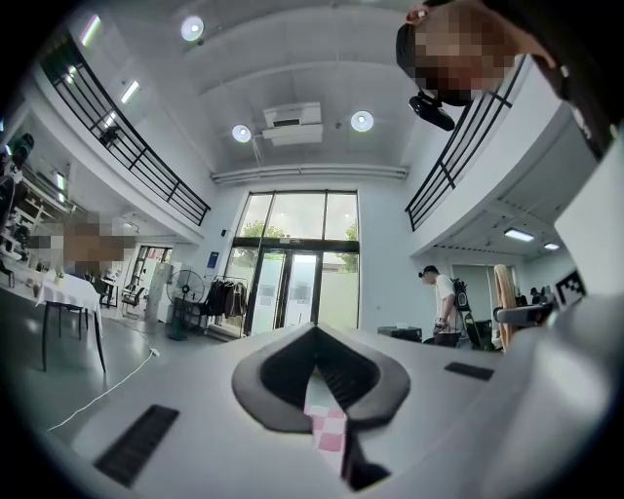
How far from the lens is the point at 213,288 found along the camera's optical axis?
9.937 ft

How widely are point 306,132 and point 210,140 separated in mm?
3250

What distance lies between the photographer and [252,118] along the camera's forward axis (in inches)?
130.61

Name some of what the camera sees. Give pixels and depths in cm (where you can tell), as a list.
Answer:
- standing person [441, 301]
- floor fan [186, 289]: 236.1 cm

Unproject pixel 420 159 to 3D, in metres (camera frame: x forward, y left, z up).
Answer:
(2.738, -2.607, 2.208)

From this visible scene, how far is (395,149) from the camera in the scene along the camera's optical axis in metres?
3.514

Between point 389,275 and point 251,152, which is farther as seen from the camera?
point 251,152

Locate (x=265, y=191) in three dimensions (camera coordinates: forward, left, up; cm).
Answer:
(451.0, 153.0, 194.3)

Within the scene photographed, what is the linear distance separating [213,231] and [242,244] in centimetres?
108.6

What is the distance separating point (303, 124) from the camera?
3023 mm

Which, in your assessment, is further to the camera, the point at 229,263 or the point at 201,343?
the point at 229,263

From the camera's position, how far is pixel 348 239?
3.649 metres

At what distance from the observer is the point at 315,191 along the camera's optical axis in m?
4.331

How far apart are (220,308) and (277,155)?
4.857 metres

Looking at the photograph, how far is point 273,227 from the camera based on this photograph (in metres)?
4.016

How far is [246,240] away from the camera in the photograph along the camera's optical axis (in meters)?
3.931

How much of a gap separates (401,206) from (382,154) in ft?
6.119
